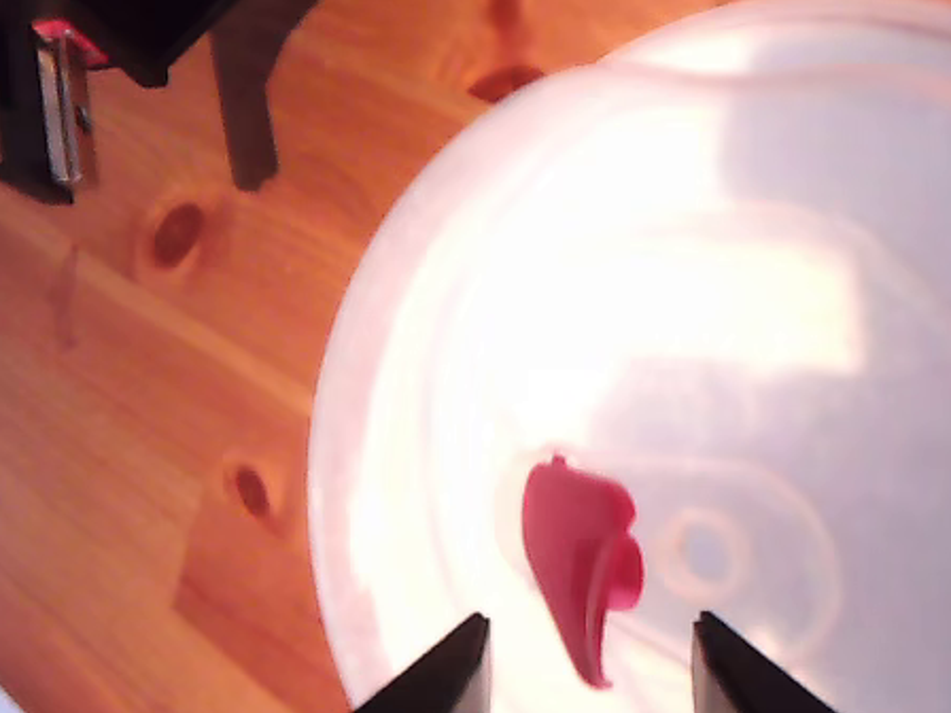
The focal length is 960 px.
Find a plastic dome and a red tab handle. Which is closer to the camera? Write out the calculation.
Plastic dome: at (839, 351), depth ≈ 19.4 cm
Red tab handle: at (586, 561), depth ≈ 21.6 cm
Comparison: 19.4 < 21.6
Answer: plastic dome
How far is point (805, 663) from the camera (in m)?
0.204
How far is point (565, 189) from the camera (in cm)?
21.2
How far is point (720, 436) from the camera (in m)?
0.210
